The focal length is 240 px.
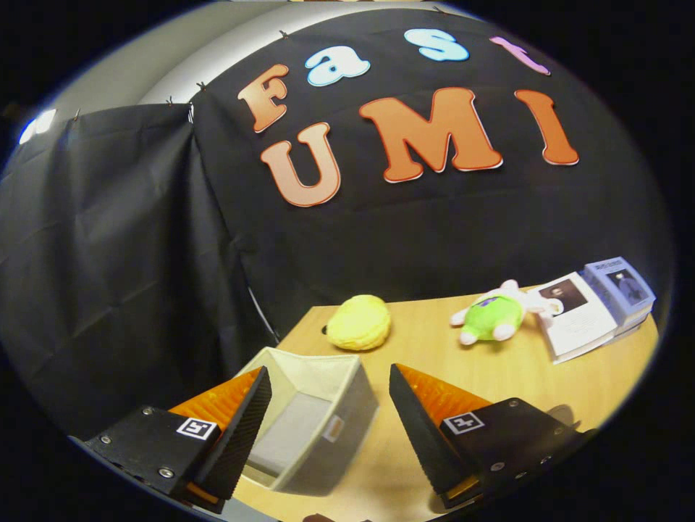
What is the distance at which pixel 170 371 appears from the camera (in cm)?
58.9

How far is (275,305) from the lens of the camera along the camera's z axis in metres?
1.004

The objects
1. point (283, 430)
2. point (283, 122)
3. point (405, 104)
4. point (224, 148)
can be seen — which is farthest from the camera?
point (224, 148)

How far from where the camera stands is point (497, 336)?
36.2 cm

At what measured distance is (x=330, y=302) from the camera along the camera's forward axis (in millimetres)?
947

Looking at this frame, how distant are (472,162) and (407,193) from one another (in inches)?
9.09

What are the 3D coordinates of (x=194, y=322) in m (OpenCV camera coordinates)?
(-0.590, 0.269, 0.755)

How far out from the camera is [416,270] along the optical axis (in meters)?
0.755

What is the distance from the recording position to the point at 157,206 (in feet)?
2.283

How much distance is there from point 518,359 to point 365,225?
62.3cm

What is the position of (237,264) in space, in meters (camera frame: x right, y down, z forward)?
(-0.476, 0.016, 0.952)

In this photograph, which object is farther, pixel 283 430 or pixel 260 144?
pixel 260 144

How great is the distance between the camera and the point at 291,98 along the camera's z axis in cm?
66.1

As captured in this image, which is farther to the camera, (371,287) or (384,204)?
(371,287)

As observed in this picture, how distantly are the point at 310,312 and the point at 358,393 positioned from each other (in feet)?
1.739

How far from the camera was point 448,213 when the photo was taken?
650 millimetres

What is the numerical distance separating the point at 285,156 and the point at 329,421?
2.895 ft
